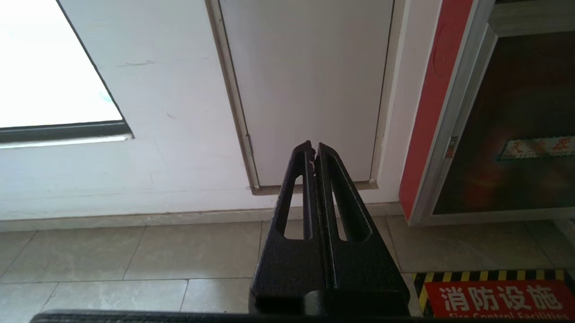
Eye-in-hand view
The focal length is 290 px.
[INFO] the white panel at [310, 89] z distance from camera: 1018 mm.
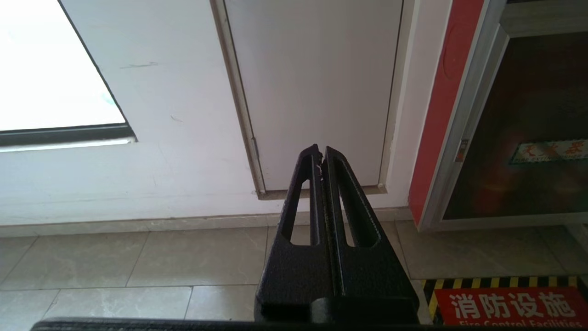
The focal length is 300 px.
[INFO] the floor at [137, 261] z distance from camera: 1384 mm.
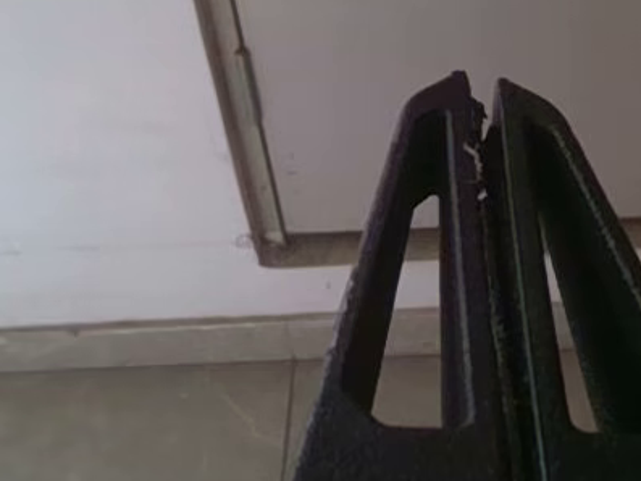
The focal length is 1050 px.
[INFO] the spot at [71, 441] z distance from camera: 1439 mm.
